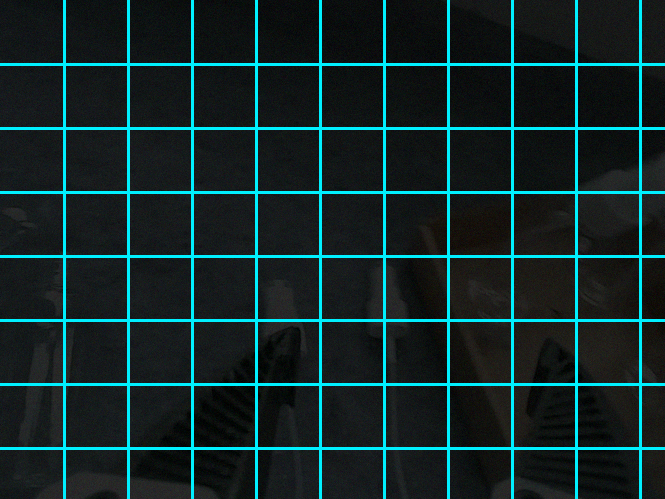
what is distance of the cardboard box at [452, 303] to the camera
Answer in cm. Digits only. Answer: 25.3
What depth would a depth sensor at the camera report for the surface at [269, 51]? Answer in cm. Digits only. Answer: 36.9
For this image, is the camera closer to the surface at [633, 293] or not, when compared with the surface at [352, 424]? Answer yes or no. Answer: no
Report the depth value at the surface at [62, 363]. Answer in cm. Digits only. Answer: 25.5
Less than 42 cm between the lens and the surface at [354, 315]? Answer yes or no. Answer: yes
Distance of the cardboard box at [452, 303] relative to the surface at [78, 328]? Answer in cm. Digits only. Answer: 20.0
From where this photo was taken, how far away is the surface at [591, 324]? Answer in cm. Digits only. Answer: 29.8
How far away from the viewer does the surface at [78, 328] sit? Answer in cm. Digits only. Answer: 26.4
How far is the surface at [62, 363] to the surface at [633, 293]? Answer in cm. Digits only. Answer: 33.7
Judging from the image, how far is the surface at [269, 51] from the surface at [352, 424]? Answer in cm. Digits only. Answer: 27.3
